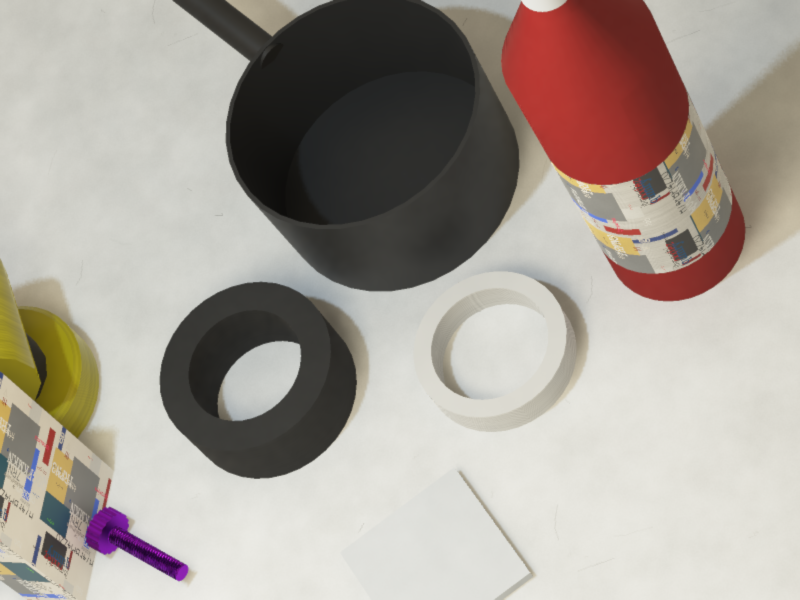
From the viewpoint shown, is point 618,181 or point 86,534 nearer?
point 618,181

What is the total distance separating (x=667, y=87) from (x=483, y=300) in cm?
25.1

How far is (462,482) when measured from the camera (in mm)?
1529

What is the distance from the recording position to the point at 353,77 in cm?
167.7

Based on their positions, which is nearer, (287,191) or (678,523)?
(678,523)

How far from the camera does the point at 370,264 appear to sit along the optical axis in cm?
157.7

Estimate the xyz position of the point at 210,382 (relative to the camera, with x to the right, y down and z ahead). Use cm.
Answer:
(-12.2, 5.3, 161.1)

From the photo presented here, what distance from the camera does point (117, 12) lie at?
179.0 cm

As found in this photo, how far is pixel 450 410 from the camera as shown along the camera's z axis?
5.033ft

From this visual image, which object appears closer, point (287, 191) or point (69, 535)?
point (69, 535)

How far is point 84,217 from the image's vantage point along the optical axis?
1.720 m

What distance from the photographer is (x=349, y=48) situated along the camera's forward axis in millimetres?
1651

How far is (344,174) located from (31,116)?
257mm

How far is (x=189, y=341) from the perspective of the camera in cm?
159.0

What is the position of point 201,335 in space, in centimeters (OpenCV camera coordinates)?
(-12.6, 2.3, 158.9)

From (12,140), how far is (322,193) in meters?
0.253

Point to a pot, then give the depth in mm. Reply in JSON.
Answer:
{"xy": [368, 138], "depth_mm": 1666}

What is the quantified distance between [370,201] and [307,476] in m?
0.193
